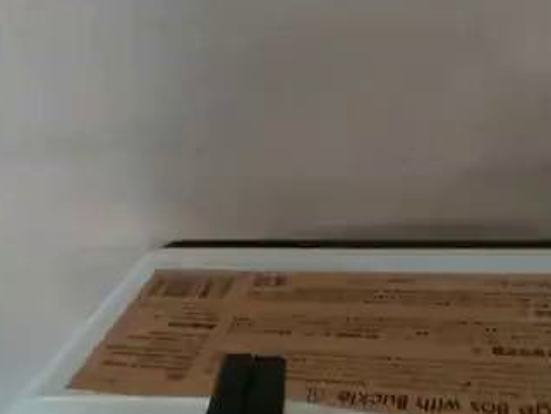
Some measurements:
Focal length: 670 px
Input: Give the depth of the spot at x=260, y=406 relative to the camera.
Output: Measured from the camera, the spot at x=260, y=406 is 12.6 cm away.
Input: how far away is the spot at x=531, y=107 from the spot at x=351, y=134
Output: From the spot at x=351, y=134 to the spot at x=531, y=107 it is 5.8 cm.
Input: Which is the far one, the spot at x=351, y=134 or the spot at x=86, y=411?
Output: Between the spot at x=351, y=134 and the spot at x=86, y=411, the object deeper in the scene is the spot at x=351, y=134.
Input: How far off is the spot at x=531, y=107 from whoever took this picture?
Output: From the viewpoint of this photo, the spot at x=531, y=107 is 19.4 cm away.
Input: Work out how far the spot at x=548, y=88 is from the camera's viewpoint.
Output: The distance between the camera and the spot at x=548, y=88 comes out to 18.9 cm.
